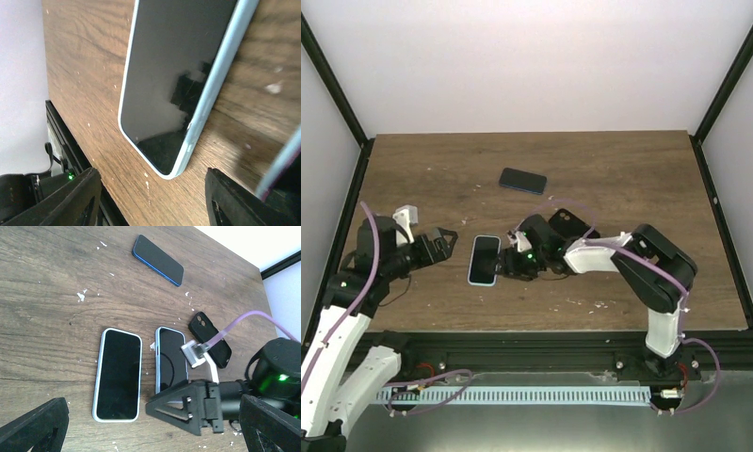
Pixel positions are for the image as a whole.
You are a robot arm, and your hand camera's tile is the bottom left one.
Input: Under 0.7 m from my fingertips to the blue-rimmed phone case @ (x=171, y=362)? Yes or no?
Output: yes
